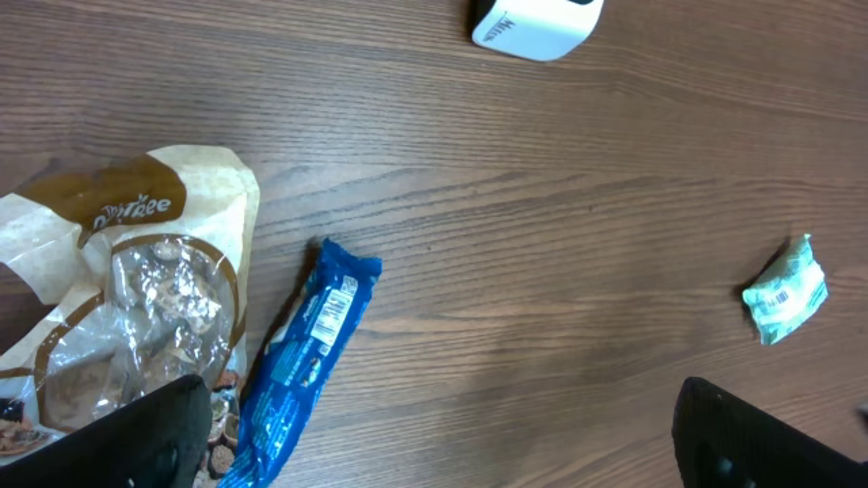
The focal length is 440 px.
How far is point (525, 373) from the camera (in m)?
0.41
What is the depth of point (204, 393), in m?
0.09
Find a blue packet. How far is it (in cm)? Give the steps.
Position in the image: (305, 346)
Edges: (265, 355), (323, 385)
Apparent size = √((323 - 265)² + (385 - 355)²) = 65 px
Physical size ≈ 4.4 cm
Depth = focal length · physical size / apparent size = 440 · 4.4 / 65 = 29.8 cm
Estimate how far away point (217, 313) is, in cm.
26.5
